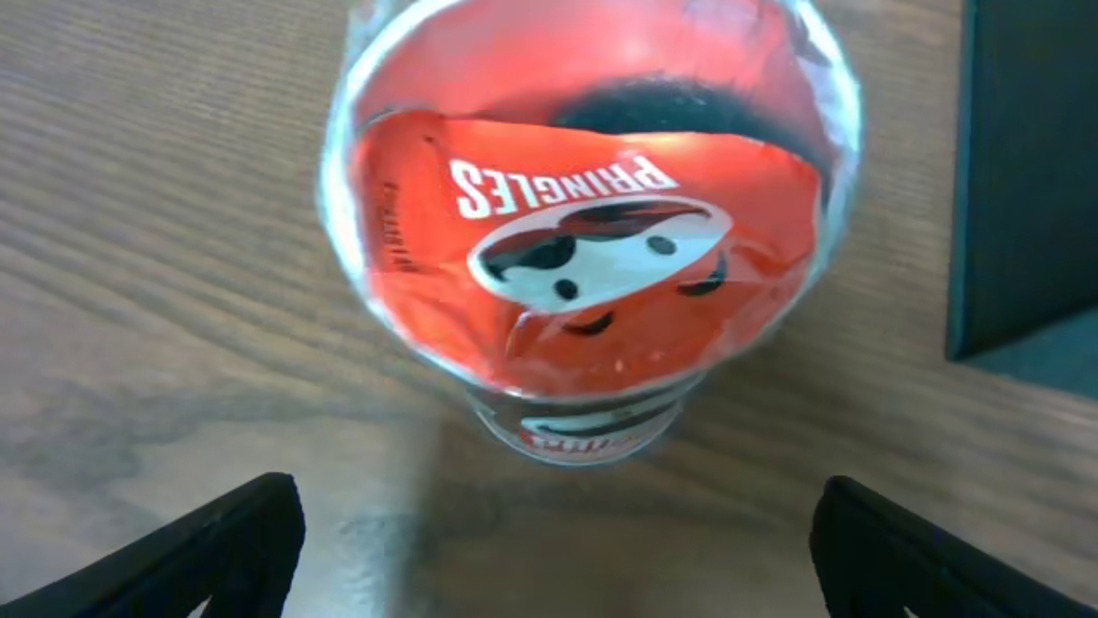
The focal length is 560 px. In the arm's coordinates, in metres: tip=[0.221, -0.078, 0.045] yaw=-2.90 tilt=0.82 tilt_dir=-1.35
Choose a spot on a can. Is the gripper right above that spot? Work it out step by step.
Can: pixel (584, 225)
Spot straight below the gripper: (543, 512)
Error right in the picture ~ 0.003 m
Error up in the picture ~ 0.030 m
Picture right, in the arm's axes = (cos(yaw), sin(yaw)) = (cos(-2.90), sin(-2.90)) = (-0.971, -0.239)
Picture up, in the arm's axes = (-sin(yaw), cos(yaw)) = (0.239, -0.971)
Move = error right * picture right + error up * picture up = 0.003 * (-0.971, -0.239) + 0.030 * (0.239, -0.971) = (0.004, -0.030) m
Target = tip + move = (0.221, -0.078) + (0.004, -0.030) = (0.225, -0.108) m
Distance to move = sqrt(0.004**2 + (-0.030)**2) = 0.030 m
Lined up (within 0.02 m)? 0.030 >= 0.02, so no
